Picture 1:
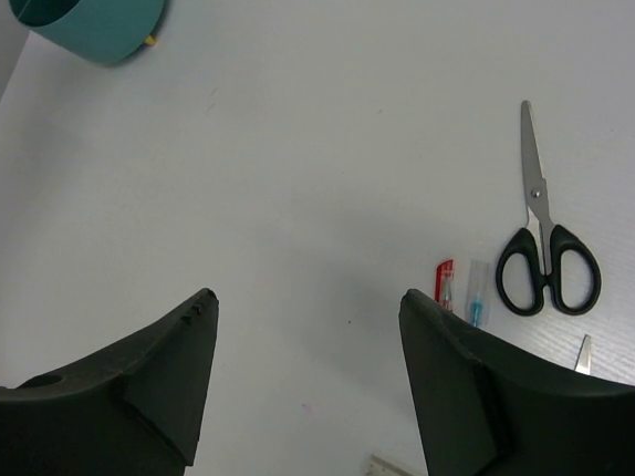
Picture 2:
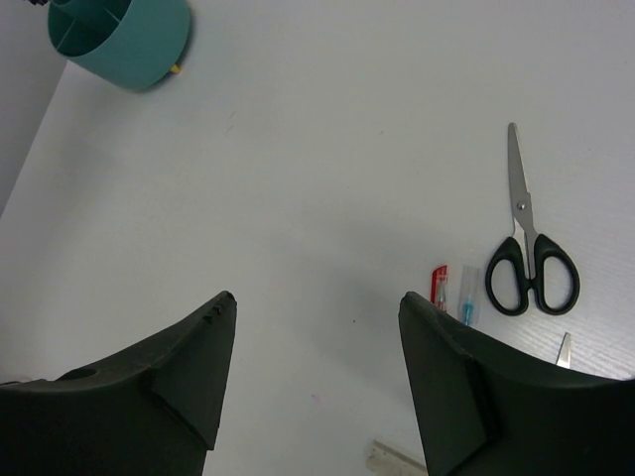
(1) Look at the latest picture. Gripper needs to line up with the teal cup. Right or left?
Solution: left
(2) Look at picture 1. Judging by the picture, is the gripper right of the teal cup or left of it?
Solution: right
